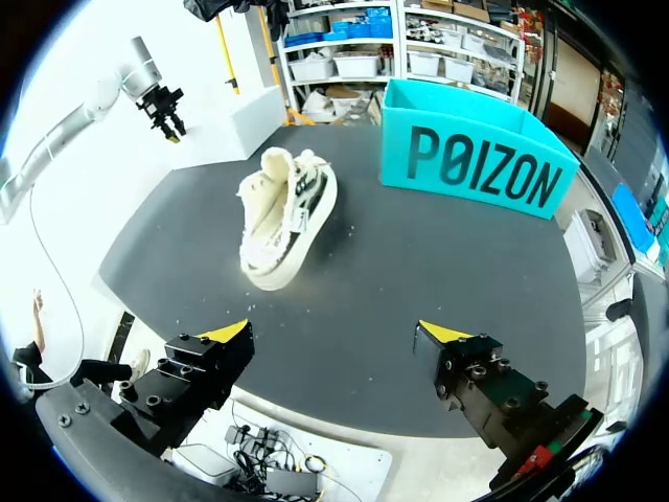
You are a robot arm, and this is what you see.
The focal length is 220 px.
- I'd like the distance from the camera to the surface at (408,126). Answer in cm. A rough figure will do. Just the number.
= 29
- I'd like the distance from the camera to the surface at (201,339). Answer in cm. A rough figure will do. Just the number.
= 7
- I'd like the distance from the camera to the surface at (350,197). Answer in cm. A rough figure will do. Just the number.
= 39
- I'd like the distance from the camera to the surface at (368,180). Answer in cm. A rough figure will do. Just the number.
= 41
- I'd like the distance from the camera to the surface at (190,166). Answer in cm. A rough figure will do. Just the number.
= 59
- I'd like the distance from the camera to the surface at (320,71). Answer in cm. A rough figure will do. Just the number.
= 166
